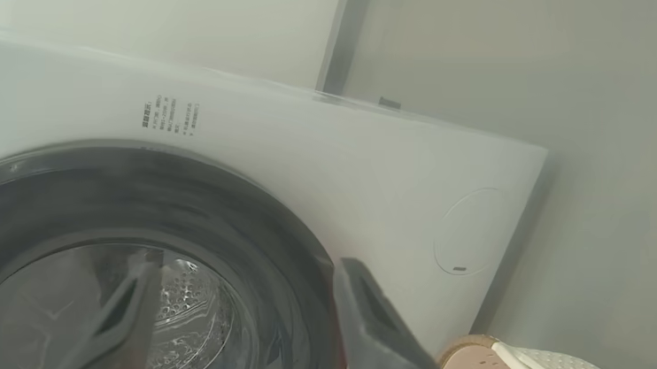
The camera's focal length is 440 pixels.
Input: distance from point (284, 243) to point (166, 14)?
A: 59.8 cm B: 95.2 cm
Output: A
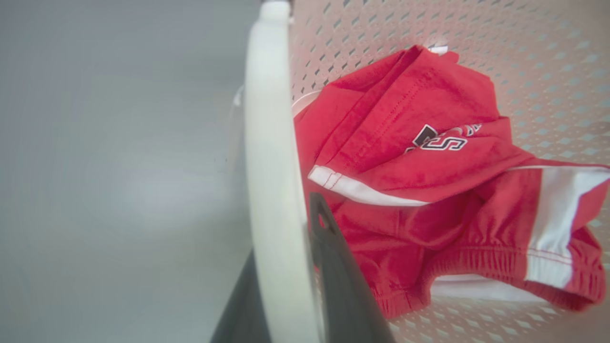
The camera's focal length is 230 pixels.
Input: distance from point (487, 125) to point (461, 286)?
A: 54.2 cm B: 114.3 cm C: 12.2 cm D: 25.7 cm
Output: C
